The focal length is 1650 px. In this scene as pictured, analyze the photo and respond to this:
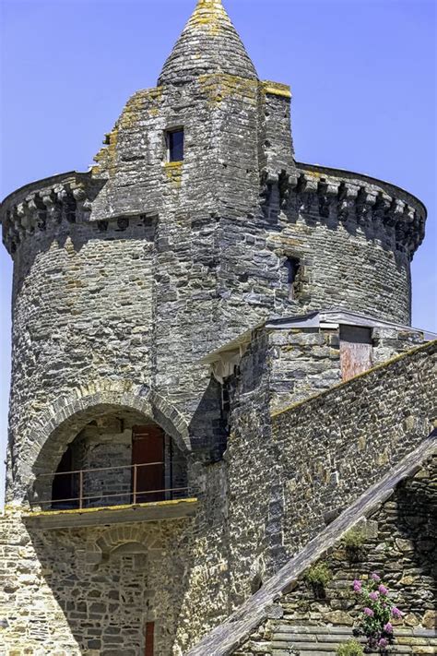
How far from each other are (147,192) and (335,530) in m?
15.3

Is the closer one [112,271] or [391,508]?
[391,508]

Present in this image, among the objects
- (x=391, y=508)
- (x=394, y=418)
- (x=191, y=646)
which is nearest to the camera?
(x=391, y=508)

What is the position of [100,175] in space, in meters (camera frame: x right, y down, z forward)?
(-2.35, -3.02, 32.75)

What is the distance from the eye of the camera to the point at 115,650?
31.8 meters

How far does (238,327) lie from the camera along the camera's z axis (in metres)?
30.9

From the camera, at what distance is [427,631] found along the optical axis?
1686 centimetres

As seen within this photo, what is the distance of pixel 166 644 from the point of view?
30828 millimetres

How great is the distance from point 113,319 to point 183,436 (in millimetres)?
2961

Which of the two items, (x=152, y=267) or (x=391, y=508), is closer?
(x=391, y=508)

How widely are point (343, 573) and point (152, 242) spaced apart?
15917mm

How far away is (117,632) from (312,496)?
30.1 feet

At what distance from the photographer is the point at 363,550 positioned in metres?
17.1

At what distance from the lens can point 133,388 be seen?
31.5 m

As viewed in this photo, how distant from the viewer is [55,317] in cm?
3259

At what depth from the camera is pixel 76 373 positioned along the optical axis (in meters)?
32.0

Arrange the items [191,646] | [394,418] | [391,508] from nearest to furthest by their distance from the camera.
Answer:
[391,508] < [394,418] < [191,646]

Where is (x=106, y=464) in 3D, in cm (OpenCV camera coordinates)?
(-225, 274, 3316)

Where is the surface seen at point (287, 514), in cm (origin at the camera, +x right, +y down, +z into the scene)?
(105, 284, 2512)

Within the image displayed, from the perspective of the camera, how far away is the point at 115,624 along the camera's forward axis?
31.9 meters

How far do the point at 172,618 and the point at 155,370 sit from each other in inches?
183

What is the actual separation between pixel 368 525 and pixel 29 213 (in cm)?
1832
